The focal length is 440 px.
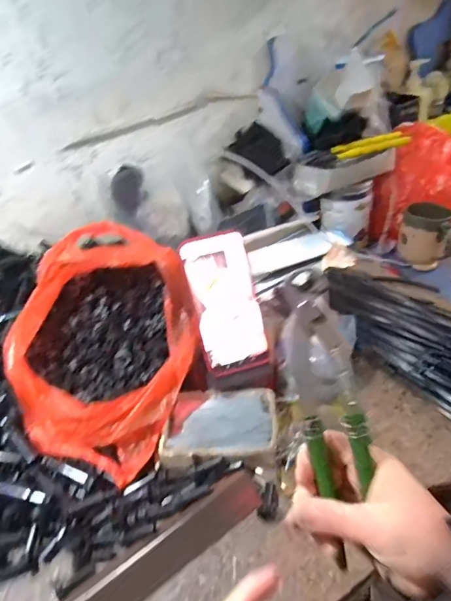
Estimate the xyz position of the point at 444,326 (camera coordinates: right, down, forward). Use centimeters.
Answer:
(28.7, 3.5, 57.3)

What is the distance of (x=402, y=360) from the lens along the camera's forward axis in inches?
21.63

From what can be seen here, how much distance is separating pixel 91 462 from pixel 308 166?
583mm

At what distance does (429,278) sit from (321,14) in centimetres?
57.8

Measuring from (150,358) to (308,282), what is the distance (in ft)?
0.96

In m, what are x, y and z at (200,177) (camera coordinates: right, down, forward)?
(-0.039, -0.197, 0.698)

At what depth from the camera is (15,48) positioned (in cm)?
61.7

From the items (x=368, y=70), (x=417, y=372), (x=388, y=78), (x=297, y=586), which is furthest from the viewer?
(x=388, y=78)

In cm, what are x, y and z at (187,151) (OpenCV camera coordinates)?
(-6.3, -24.5, 71.7)

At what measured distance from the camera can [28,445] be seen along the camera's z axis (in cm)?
49.9

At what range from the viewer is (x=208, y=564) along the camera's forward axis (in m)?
0.41

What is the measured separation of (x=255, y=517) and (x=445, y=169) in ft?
2.35

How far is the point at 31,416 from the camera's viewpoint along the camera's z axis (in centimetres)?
49.4

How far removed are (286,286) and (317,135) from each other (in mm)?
351

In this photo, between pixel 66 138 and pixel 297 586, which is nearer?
pixel 297 586

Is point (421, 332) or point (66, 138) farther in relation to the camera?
point (66, 138)

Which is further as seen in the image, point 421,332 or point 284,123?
point 284,123

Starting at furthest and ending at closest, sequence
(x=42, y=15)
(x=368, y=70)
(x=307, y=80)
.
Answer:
1. (x=307, y=80)
2. (x=368, y=70)
3. (x=42, y=15)

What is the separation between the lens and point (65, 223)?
2.499ft

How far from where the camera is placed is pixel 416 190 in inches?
31.81

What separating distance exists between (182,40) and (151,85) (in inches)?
3.49

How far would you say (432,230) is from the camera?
77.7cm

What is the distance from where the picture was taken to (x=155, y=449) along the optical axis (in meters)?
0.48
